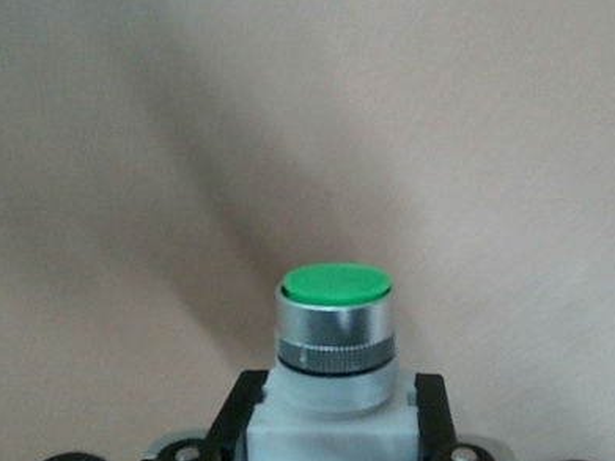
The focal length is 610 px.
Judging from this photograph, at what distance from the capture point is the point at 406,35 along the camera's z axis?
0.178 meters

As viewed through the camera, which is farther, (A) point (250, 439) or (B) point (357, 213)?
(B) point (357, 213)

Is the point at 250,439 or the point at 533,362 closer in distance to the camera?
the point at 250,439

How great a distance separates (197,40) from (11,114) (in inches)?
2.35

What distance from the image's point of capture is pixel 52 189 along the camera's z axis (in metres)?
0.194

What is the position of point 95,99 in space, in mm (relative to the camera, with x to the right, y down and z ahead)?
(-63, -39, 188)

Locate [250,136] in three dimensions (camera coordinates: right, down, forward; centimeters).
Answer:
(-1.7, -2.9, 18.7)

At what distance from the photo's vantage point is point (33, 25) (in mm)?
185

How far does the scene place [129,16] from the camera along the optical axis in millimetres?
183

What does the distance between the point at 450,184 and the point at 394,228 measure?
0.022 meters

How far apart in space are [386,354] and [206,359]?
8.6 centimetres

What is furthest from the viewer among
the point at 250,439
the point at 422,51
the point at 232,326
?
the point at 232,326

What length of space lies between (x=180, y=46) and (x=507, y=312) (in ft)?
0.429

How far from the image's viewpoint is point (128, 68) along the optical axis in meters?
0.185

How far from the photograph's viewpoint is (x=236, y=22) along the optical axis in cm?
18.1

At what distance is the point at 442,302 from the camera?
0.637ft

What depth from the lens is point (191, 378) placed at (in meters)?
0.204

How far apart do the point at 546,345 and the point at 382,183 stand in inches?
3.02

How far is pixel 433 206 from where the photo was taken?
7.40 inches

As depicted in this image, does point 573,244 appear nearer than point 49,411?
Yes

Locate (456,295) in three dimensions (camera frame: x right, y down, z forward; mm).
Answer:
(48, 21, 193)

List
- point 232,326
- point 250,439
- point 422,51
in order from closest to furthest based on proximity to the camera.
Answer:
1. point 250,439
2. point 422,51
3. point 232,326
